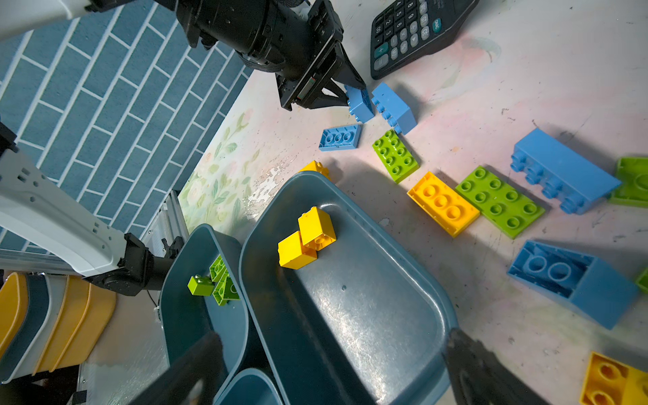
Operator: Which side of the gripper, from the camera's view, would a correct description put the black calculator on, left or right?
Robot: right
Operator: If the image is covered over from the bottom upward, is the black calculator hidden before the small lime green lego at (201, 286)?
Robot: no
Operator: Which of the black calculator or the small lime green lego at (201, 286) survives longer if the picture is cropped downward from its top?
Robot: the small lime green lego
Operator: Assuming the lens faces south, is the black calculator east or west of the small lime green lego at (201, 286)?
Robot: west
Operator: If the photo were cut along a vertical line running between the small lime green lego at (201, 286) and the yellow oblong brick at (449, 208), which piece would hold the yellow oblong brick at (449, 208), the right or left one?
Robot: right
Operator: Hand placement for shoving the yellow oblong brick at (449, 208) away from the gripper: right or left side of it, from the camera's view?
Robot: left
